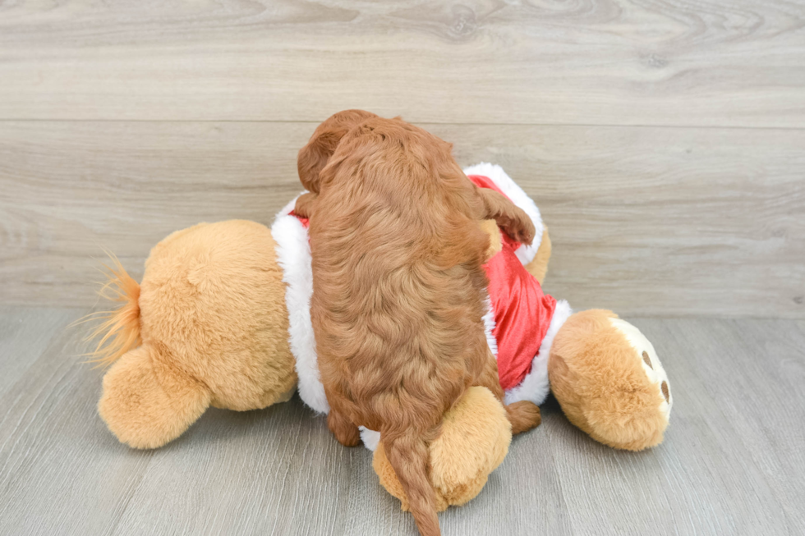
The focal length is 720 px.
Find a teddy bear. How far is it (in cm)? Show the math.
Location: (267, 345)
Edges: (103, 324), (665, 377)
Size in the image = √((665 − 103)² + (377 − 324)²) = 564 px
Physical size ≈ 41.0 cm
Distance from the camera = focal length × physical size / size in the image = 720 × 41.0 / 564 = 52.3 cm
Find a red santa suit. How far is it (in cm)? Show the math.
Location: (503, 318)
Edges: (286, 299), (569, 309)
Size in the image = √((569 − 286)² + (309 − 299)²) = 283 px
Physical size ≈ 21.5 cm
Distance from the camera = focal length × physical size / size in the image = 720 × 21.5 / 283 = 54.7 cm
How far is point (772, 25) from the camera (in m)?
0.601
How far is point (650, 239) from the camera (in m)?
0.679
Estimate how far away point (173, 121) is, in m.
0.633
